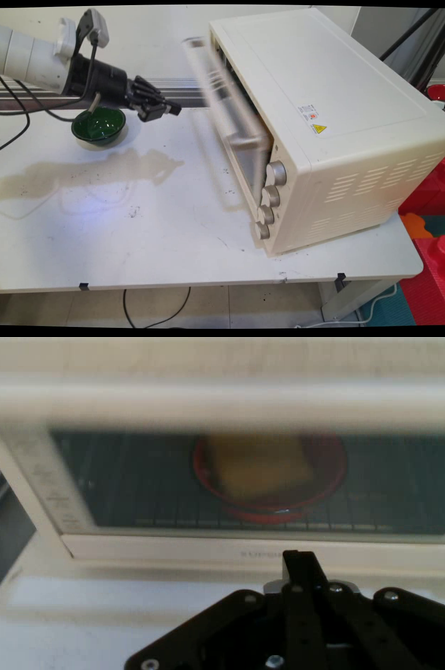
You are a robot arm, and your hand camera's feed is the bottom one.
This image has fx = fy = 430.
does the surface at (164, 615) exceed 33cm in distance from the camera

Yes

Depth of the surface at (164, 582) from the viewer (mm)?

464mm

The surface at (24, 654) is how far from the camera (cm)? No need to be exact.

42cm

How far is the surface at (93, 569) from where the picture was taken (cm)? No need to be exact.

48cm

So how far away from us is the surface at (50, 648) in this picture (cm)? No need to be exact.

43cm

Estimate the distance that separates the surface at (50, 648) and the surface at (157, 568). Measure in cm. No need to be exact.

13cm

